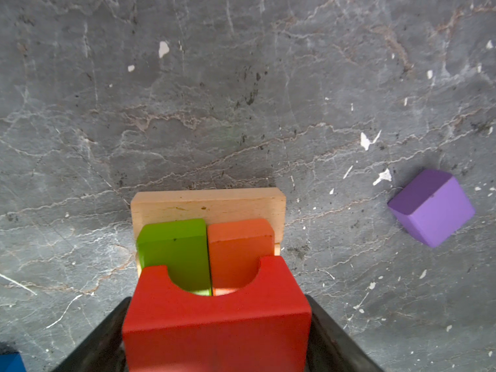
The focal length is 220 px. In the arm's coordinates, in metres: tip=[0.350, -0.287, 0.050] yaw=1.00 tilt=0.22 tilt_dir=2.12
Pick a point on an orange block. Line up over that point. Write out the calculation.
Orange block: at (240, 241)
Spot straight below the gripper: (216, 312)
Offset right in the image ≈ 0.012 m
Offset up in the image ≈ 0.026 m
Image right, in the arm's axes = (cos(yaw), sin(yaw)) = (cos(1.00), sin(1.00)) = (0.540, 0.841)
Image up, in the arm's axes = (-sin(yaw), cos(yaw)) = (-0.841, 0.540)
Move = offset right × image right + offset up × image up = 0.012 × (0.540, 0.841) + 0.026 × (-0.841, 0.540) = (-0.015, 0.024) m
Goal = tip + move = (0.350, -0.287) + (-0.015, 0.024) = (0.335, -0.263) m
Length of the move = √((-0.015)² + 0.024²) = 0.028 m
Lined up already (within 0.02 m)? 0.028 ≥ 0.02, so no
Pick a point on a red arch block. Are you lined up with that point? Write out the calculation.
Red arch block: at (196, 341)
Spot straight below the gripper: (216, 312)
Offset right in the image ≈ -0.008 m
Offset up in the image ≈ 0.011 m, after correcting for the viewing angle (in raw pixels, the point is below the landing spot)
Image right, in the arm's axes = (cos(yaw), sin(yaw)) = (cos(1.00), sin(1.00)) = (0.540, 0.841)
Image up, in the arm's axes = (-sin(yaw), cos(yaw)) = (-0.841, 0.540)
Move = offset right × image right + offset up × image up = -0.008 × (0.540, 0.841) + 0.011 × (-0.841, 0.540) = (-0.014, -0.001) m
Goal = tip + move = (0.350, -0.287) + (-0.014, -0.001) = (0.336, -0.288) m
Length of the move = √((-0.014)² + (-0.001)²) = 0.014 m
Lined up (within 0.02 m)? 0.014 < 0.02, so yes
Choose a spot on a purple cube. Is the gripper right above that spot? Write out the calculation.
Purple cube: at (432, 209)
Spot straight below the gripper: (216, 312)
Offset right in the image ≈ 0.119 m
Offset up in the image ≈ 0.031 m
Image right, in the arm's axes = (cos(yaw), sin(yaw)) = (cos(1.00), sin(1.00)) = (0.540, 0.841)
Image up, in the arm's axes = (-sin(yaw), cos(yaw)) = (-0.841, 0.540)
Move = offset right × image right + offset up × image up = 0.119 × (0.540, 0.841) + 0.031 × (-0.841, 0.540) = (0.038, 0.117) m
Goal = tip + move = (0.350, -0.287) + (0.038, 0.117) = (0.388, -0.170) m
Length of the move = √(0.038² + 0.117²) = 0.123 m
Lined up (within 0.02 m)? 0.123 ≥ 0.02, so no
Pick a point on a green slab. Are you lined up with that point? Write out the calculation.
Green slab: at (170, 243)
Spot straight below the gripper: (216, 312)
Offset right in the image ≈ -0.018 m
Offset up in the image ≈ 0.028 m
Image right, in the arm's axes = (cos(yaw), sin(yaw)) = (cos(1.00), sin(1.00)) = (0.540, 0.841)
Image up, in the arm's axes = (-sin(yaw), cos(yaw)) = (-0.841, 0.540)
Move = offset right × image right + offset up × image up = -0.018 × (0.540, 0.841) + 0.028 × (-0.841, 0.540) = (-0.033, 0.000) m
Goal = tip + move = (0.350, -0.287) + (-0.033, 0.000) = (0.317, -0.287) m
Length of the move = √((-0.033)² + 0.000²) = 0.033 m
Lined up (within 0.02 m)? 0.033 ≥ 0.02, so no
